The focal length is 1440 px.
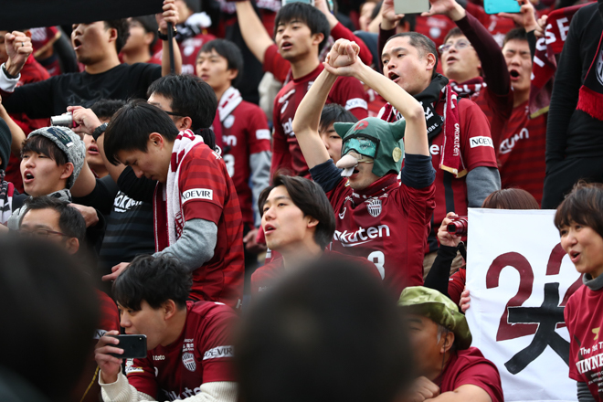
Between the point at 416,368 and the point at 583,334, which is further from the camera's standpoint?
the point at 583,334

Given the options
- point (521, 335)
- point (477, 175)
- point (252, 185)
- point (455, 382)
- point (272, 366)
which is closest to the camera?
point (272, 366)

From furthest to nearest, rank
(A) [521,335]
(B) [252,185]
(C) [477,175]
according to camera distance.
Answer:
(B) [252,185] → (C) [477,175] → (A) [521,335]

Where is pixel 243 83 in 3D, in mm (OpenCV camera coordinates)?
(-655, -1325, 16203)

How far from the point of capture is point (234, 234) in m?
8.05

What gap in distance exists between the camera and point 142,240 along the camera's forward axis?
27.8ft

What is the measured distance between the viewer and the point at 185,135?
7988 mm

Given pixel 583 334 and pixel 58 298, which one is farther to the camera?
pixel 583 334

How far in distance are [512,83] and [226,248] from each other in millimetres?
4571

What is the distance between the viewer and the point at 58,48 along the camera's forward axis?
1575 centimetres

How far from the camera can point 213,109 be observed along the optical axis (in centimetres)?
916

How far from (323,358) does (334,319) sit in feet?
0.29

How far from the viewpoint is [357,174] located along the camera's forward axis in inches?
312

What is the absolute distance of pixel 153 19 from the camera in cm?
1491

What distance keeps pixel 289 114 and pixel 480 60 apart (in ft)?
5.27

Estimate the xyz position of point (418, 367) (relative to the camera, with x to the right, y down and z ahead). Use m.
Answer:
(0.23, 0.33, 2.84)

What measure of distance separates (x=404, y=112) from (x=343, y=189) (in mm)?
1136

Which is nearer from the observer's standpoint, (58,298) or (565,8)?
(58,298)

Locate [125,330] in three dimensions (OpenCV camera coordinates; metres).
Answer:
(-0.84, 0.62, 6.86)

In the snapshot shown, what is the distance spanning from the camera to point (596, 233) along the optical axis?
6.01 meters

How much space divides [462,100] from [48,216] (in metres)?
2.93

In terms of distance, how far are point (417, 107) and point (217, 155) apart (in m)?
1.27

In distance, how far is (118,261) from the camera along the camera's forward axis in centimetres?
845
